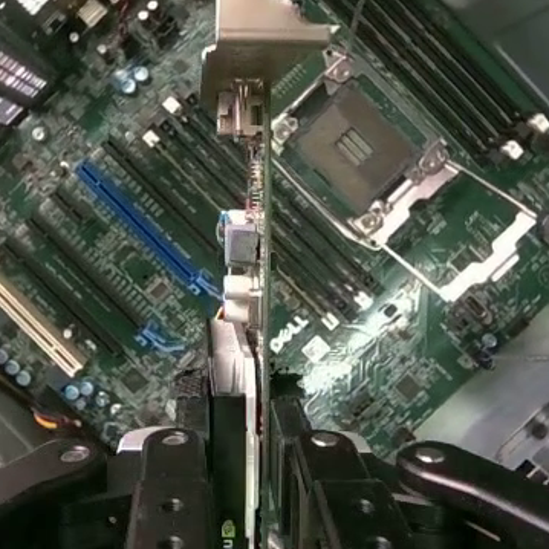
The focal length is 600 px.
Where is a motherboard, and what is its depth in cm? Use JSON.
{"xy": [77, 245], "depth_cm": 34.4}
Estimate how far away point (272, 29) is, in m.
0.116
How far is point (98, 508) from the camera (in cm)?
9.5
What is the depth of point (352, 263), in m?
0.340
